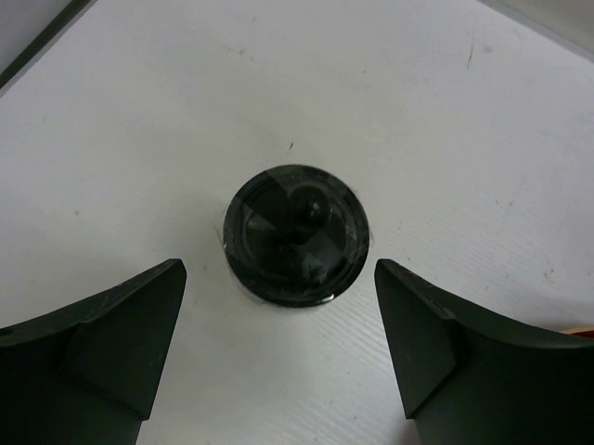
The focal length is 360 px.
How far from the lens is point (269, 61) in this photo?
29.8 cm

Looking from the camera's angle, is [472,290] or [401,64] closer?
[472,290]

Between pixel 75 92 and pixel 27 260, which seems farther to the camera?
pixel 75 92

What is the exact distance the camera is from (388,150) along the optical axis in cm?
28.7

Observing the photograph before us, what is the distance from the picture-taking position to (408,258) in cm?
26.7

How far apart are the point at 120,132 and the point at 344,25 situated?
0.209m

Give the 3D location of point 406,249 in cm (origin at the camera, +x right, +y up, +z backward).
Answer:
(8.6, -1.6, -26.8)

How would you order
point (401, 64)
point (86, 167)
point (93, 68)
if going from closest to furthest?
1. point (86, 167)
2. point (93, 68)
3. point (401, 64)

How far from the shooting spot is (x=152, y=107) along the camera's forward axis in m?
0.278

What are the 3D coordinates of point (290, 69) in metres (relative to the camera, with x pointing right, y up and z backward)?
(0.001, 0.130, -0.297)

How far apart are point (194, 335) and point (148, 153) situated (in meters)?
0.136

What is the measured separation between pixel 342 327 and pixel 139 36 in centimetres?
27.9

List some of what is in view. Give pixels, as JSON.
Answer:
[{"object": "lone shaker", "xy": [295, 232]}]

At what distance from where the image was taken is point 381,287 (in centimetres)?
14.3

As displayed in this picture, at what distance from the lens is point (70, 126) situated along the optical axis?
0.268 meters

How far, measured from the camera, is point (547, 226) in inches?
11.18

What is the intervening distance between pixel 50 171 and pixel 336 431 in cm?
26.7

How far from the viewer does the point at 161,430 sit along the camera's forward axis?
22.4 cm
